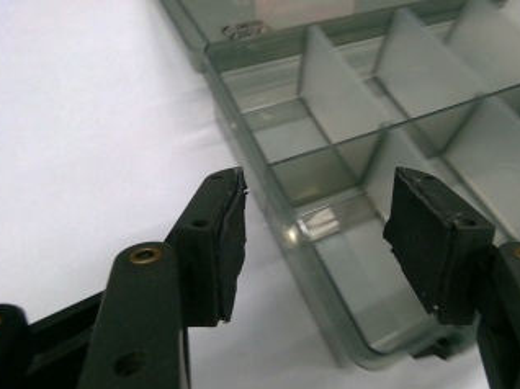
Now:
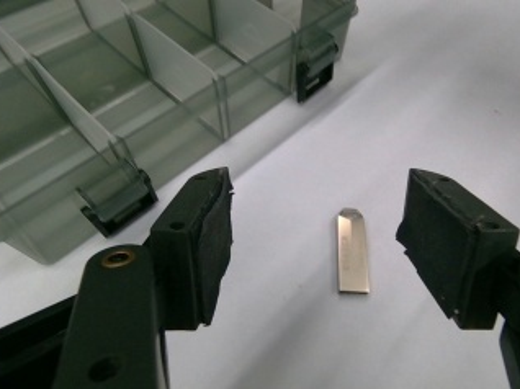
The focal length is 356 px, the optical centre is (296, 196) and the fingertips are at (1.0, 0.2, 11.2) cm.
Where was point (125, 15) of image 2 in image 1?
[475, 97]
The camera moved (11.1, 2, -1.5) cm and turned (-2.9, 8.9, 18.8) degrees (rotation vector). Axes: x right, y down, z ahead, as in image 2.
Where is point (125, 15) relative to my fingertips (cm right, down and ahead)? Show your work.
Match in image 1: (475, 97)
Lens distortion: small
With the camera's turn undone = (475, 97) rotated by (2.9, -8.9, -18.8) degrees = (372, 42)
Parallax in x = 372 - 125 = 247 px
Pixels from centre = 372 - 296 = 76 px
Depth = (focal length * move right - pixels from centre * move ahead) / parallax = (356 * 11.1 - 76 * (-1.5)) / 247 = (3951.6 - (-114)) / 247 = 4065.6 / 247 = 16.5 cm
Right of the camera = (x - centre x) * depth / focal length = (125 - 296) * 16.5 / 356 = -7.9 cm
Down from the camera = (y - centre y) * depth / focal length = (15 - 196) * 16.5 / 356 = -8.4 cm
Offset = (right, down, depth) - fingertips = (-7.9, -8.4, 16.5) - (1.0, 0.2, 11.2) = (-8.9, -8.6, 5.3) cm
Between the fingers? no
